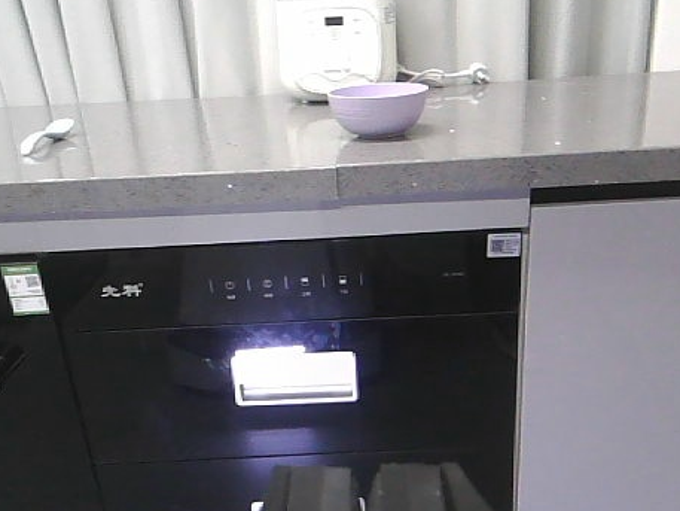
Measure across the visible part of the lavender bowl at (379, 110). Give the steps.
Physical size ≈ 11.4 cm
Opposite edges: (332, 110), (421, 110)
Size in pixels = 421 - 332 = 89 px
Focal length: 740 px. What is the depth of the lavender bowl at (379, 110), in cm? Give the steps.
Depth = focal length * physical size / size in pixels = 740 * 11.4 / 89 = 94.8 cm
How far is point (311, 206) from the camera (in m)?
0.87
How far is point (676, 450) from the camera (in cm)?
101.5
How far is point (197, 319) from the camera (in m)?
0.94
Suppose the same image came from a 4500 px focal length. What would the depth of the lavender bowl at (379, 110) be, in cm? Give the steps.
Depth = focal length * physical size / size in pixels = 4500 * 11.4 / 89 = 576.4 cm
